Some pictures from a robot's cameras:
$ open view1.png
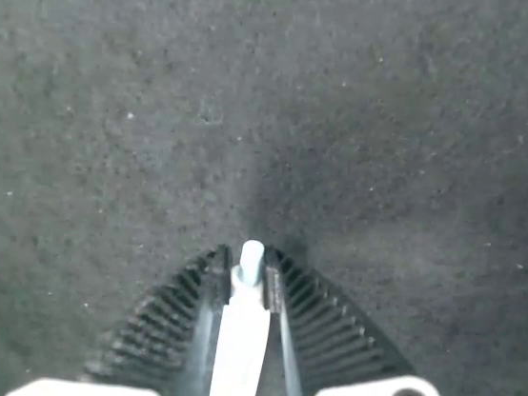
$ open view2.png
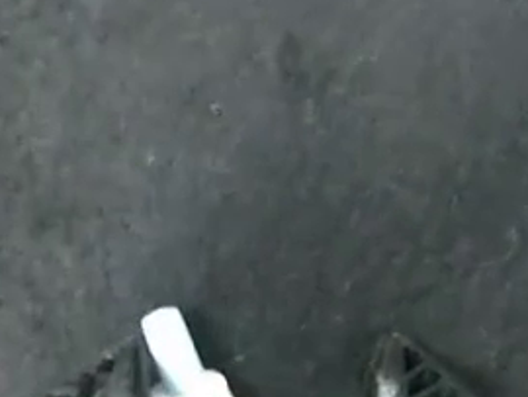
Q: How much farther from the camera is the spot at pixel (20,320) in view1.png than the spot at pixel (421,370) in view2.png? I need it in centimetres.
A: 3.7 cm
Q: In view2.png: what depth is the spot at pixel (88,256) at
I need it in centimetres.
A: approximately 12.4 cm
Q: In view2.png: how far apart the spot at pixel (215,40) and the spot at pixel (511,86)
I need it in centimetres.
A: approximately 4.0 cm
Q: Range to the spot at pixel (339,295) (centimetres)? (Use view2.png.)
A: approximately 12.3 cm
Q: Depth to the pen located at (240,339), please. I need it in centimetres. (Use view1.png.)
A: approximately 13.7 cm
